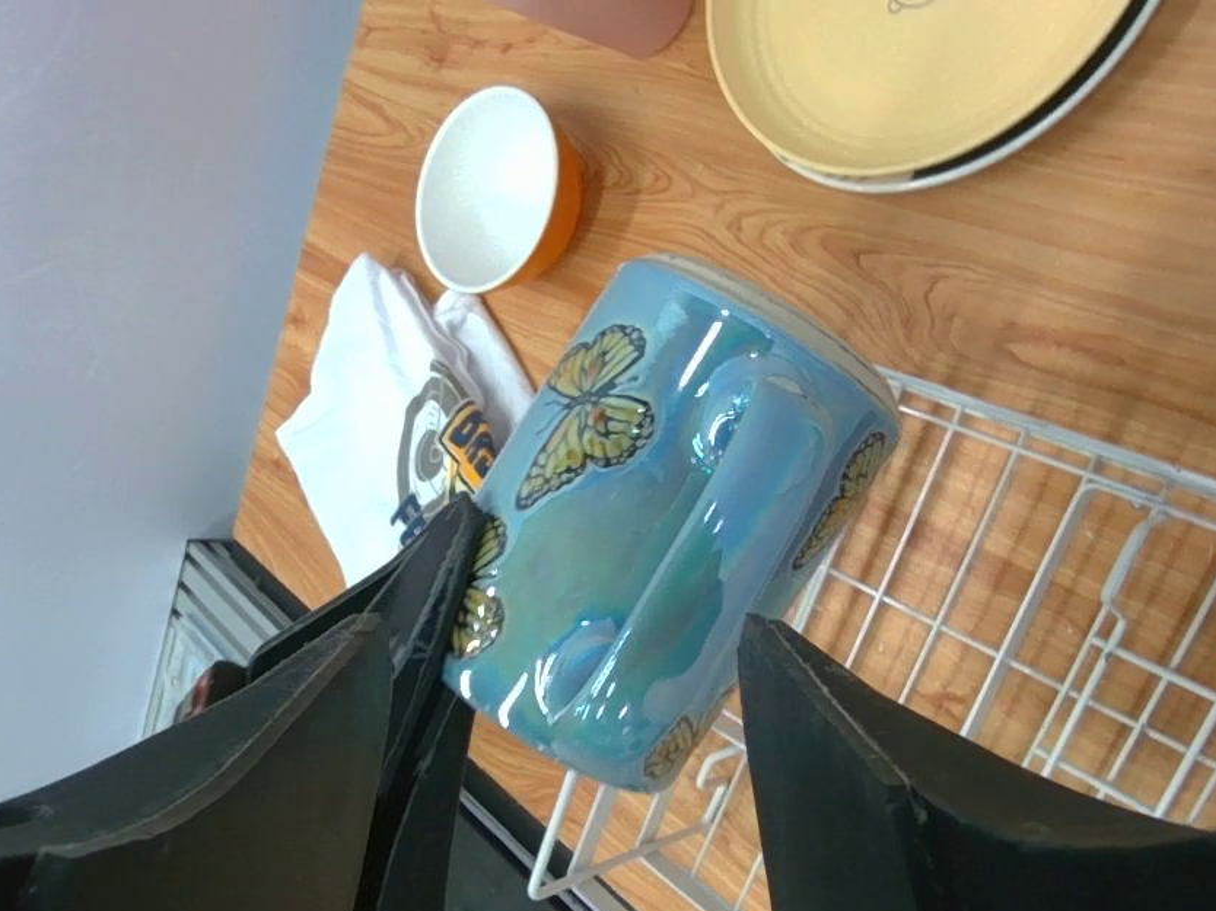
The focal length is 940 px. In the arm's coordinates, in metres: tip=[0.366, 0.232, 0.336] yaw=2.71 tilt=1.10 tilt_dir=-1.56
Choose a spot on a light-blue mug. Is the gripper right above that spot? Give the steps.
Light-blue mug: at (702, 442)
Going straight down, the gripper lands at: (1059, 591)
Gap right in the picture ≈ -0.003 m
Gap up in the picture ≈ 0.035 m
Picture right, in the arm's axes = (cos(yaw), sin(yaw)) = (cos(2.71), sin(2.71)) = (-0.908, 0.418)
Picture up, in the arm's axes = (-sin(yaw), cos(yaw)) = (-0.418, -0.908)
Move = gap right × picture right + gap up × picture up = -0.003 × (-0.908, 0.418) + 0.035 × (-0.418, -0.908) = (-0.012, -0.033) m
Goal = tip + move = (0.366, 0.232) + (-0.012, -0.033) = (0.354, 0.199) m
Distance to move = √((-0.012)² + (-0.033)²) = 0.035 m
Lined up (within 0.02 m)? 0.035 ≥ 0.02, so no
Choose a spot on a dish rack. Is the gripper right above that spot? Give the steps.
Dish rack: at (1162, 631)
Going straight down, the gripper lands at: (1059, 591)
Gap right in the picture ≈ 0.037 m
Gap up in the picture ≈ -0.015 m
Picture right, in the arm's axes = (cos(yaw), sin(yaw)) = (cos(2.71), sin(2.71)) = (-0.908, 0.418)
Picture up, in the arm's axes = (-sin(yaw), cos(yaw)) = (-0.418, -0.908)
Move = gap right × picture right + gap up × picture up = 0.037 × (-0.908, 0.418) + (-0.015) × (-0.418, -0.908) = (-0.027, 0.029) m
Goal = tip + move = (0.366, 0.232) + (-0.027, 0.029) = (0.339, 0.261) m
Distance to move = √((-0.027)² + 0.029²) = 0.040 m
Lined up (within 0.02 m)? 0.040 ≥ 0.02, so no
